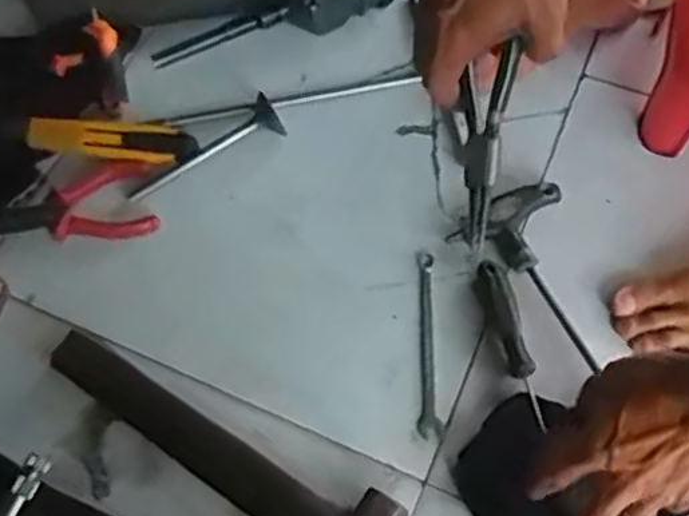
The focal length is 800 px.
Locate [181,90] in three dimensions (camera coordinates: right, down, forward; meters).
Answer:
(-0.150, -0.155, 0.727)

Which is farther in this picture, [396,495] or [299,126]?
[299,126]

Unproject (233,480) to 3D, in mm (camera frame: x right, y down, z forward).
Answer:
(-83, 165, 611)

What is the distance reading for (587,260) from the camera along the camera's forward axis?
0.671 meters

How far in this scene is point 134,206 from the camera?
680mm

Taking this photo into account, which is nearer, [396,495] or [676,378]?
[676,378]

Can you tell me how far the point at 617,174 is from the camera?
27.99 inches

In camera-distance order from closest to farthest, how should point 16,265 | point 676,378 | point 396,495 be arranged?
point 676,378
point 396,495
point 16,265

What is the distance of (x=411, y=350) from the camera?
637 millimetres

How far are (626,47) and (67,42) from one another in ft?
1.705

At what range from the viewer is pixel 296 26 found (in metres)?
0.739

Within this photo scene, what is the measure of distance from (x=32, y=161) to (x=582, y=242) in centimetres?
49.0

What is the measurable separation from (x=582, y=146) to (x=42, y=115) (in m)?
0.481

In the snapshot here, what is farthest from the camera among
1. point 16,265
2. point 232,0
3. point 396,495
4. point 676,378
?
point 232,0

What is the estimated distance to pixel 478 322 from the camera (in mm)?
638

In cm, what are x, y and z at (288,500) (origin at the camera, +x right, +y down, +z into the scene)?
(-4.1, 17.7, 60.0)

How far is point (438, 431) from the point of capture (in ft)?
1.989

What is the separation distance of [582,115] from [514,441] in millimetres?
312

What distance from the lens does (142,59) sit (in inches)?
29.19

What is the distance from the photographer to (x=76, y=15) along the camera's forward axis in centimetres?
71.1

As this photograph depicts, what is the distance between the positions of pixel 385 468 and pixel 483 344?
12.2 centimetres

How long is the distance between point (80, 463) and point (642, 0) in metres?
0.636
